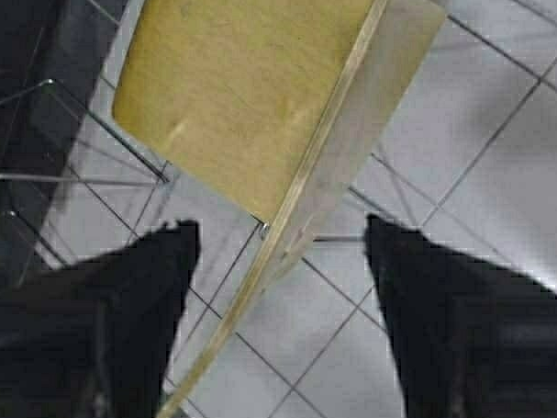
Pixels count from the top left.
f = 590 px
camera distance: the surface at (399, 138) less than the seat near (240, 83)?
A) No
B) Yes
A) No
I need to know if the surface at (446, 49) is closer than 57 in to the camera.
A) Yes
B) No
A) Yes
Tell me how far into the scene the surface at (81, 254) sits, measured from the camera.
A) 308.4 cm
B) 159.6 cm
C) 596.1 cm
B) 159.6 cm
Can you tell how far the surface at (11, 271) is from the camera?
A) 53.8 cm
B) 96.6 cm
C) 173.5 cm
C) 173.5 cm
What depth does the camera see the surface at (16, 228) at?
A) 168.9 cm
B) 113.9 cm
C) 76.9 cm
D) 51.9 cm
A) 168.9 cm
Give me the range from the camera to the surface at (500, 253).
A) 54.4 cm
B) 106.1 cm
B) 106.1 cm
